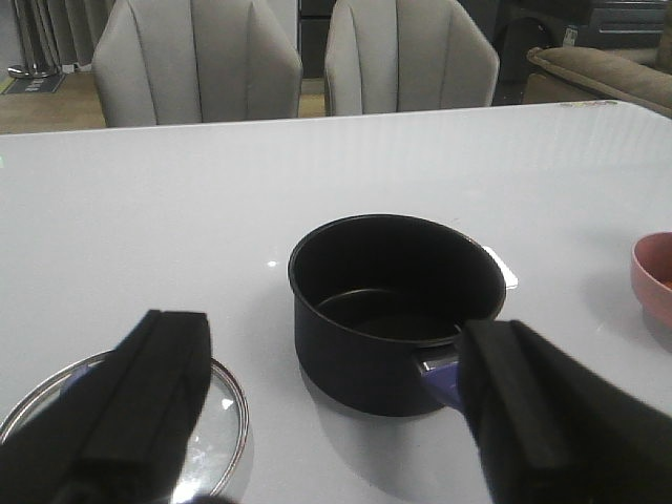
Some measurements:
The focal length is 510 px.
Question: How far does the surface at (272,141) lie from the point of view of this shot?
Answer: around 83.6 cm

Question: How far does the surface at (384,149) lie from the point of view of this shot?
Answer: around 82.6 cm

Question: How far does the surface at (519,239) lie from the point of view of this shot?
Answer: around 61.1 cm

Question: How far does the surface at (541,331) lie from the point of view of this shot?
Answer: around 47.4 cm

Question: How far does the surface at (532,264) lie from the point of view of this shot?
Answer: around 56.8 cm

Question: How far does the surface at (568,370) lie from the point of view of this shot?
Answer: around 8.6 cm

